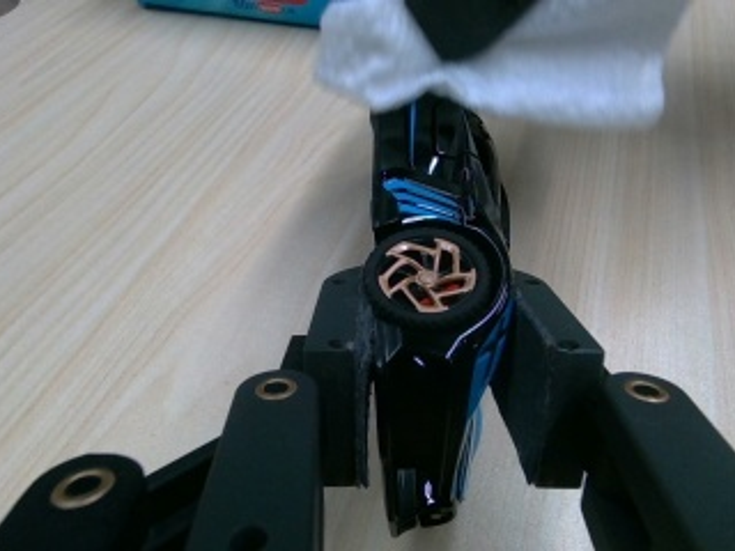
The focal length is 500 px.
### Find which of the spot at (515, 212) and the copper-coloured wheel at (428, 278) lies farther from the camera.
spot at (515, 212)

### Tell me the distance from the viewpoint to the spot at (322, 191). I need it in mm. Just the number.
197

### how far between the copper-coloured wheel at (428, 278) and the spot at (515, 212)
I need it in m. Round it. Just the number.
0.12

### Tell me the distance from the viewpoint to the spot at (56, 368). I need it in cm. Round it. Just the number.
15

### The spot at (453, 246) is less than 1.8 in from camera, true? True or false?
false

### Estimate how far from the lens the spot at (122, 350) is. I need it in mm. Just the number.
157

